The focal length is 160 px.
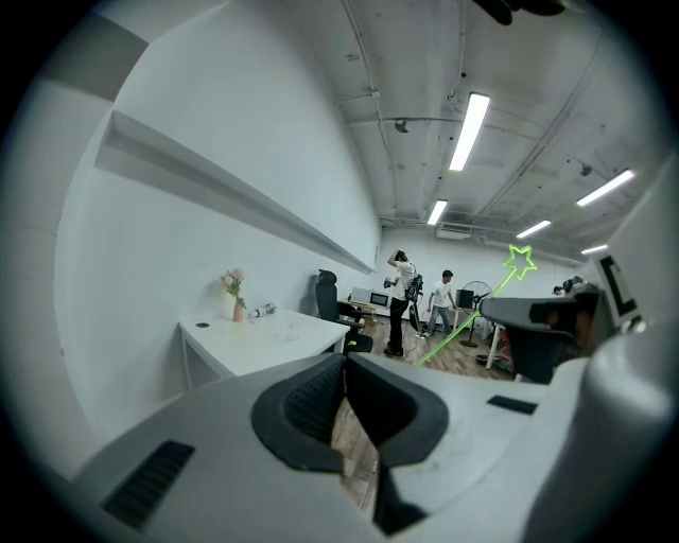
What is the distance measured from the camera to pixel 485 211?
3322 mm

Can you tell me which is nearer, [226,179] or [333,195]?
[226,179]

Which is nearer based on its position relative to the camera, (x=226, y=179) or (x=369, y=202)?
(x=226, y=179)

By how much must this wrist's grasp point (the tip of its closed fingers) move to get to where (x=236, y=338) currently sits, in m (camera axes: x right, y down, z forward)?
(-0.469, 0.238, 0.487)

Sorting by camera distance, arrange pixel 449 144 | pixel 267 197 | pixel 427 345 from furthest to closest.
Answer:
pixel 427 345, pixel 449 144, pixel 267 197

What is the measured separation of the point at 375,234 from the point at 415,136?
102.88 inches

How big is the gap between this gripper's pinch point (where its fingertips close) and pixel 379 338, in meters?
3.261

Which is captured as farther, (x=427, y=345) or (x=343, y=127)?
(x=427, y=345)

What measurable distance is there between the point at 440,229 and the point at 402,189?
6.333 feet

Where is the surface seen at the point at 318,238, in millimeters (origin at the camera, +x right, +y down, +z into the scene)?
(-251, -380, 1737)

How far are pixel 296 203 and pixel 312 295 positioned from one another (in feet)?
3.434

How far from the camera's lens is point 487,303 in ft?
0.472

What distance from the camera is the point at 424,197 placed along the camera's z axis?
11.490ft

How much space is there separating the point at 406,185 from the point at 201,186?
3.712 meters

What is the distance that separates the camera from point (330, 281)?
180.1cm

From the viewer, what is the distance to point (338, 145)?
5.266 ft

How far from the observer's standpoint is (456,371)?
175.8cm

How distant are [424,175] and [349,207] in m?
1.996

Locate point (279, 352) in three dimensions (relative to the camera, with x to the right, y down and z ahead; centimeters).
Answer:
(-25.0, 32.5, 58.4)

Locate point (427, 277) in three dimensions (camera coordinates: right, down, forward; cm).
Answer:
(271.1, 15.8, 472.5)

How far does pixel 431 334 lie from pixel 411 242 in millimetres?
2941

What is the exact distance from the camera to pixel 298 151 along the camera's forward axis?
3.320 ft

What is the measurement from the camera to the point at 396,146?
2215mm

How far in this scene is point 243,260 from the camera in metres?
0.916

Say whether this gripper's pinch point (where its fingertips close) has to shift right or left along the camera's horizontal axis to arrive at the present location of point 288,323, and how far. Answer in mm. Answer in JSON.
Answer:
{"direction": "left", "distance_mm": 339}

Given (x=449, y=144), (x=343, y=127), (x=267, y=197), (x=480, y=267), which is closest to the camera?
(x=267, y=197)

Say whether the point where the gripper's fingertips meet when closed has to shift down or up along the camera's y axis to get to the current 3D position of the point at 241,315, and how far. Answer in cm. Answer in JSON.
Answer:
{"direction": "down", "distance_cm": 18.8}
